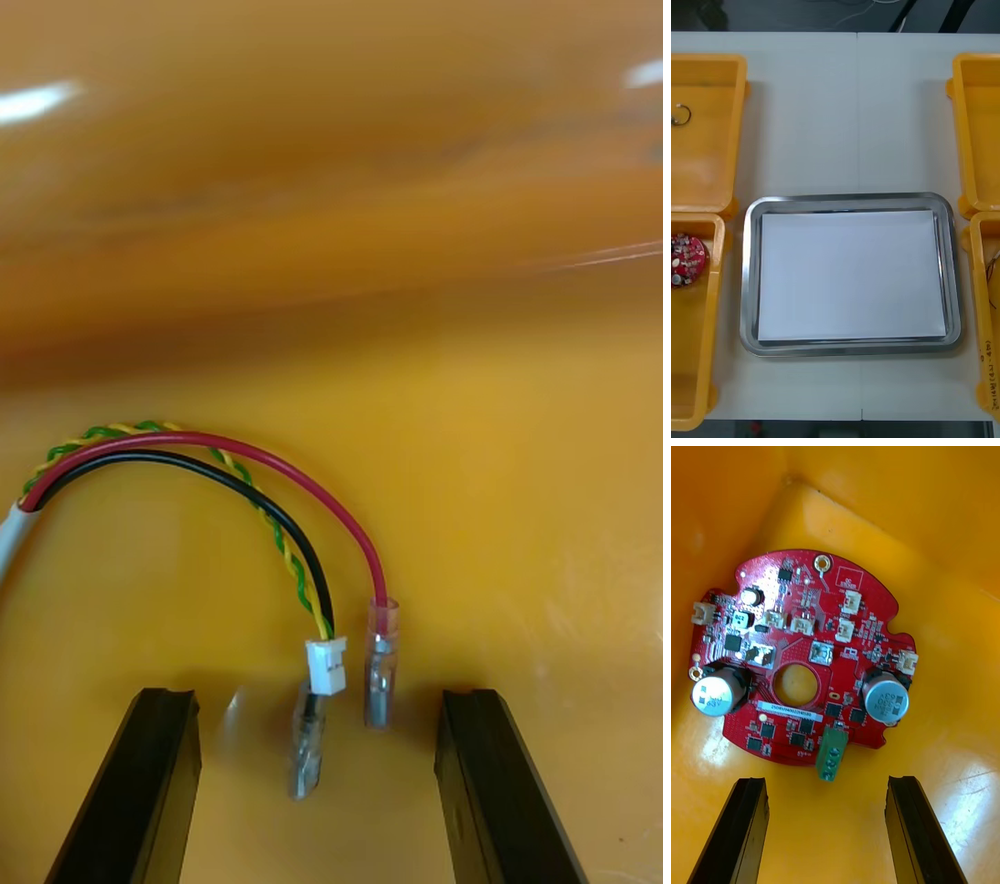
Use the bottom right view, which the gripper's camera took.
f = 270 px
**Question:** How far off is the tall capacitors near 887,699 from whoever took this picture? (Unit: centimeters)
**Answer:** 9.4 centimeters

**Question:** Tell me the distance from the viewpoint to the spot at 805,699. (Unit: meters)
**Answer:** 0.120 meters

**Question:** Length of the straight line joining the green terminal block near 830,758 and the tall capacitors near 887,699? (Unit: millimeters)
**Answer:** 32 millimeters

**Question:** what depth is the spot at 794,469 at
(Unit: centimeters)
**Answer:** 10.9 centimeters

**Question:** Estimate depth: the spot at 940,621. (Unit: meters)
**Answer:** 0.119 meters

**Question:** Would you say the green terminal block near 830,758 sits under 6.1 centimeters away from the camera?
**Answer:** no

